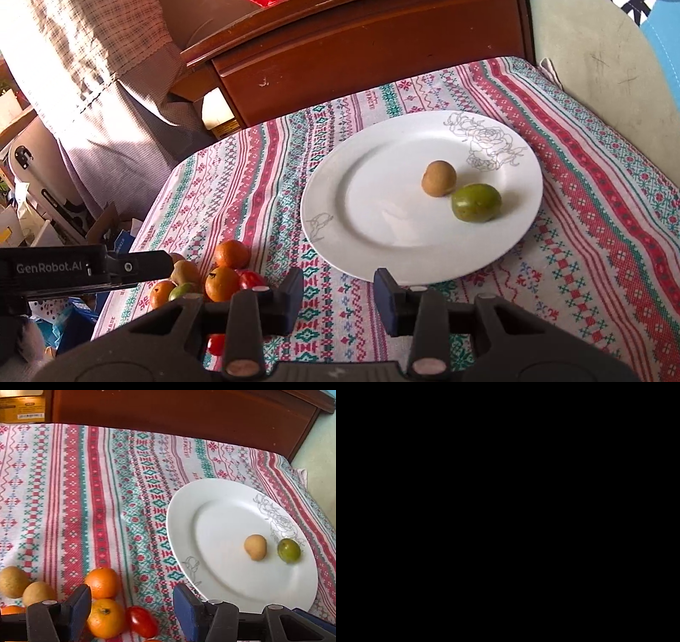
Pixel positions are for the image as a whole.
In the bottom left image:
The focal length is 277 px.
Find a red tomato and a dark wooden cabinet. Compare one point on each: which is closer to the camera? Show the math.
Red tomato: pixel (141, 621), depth: about 20.7 cm
Dark wooden cabinet: pixel (180, 390), depth: about 35.5 cm
Depths: 20.7 < 35.5
Closer: red tomato
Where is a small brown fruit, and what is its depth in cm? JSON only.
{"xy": [254, 547], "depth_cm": 28.4}
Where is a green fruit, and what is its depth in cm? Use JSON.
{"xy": [289, 550], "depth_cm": 28.9}
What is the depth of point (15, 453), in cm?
32.1
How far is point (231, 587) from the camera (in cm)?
25.8
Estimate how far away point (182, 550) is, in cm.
26.2
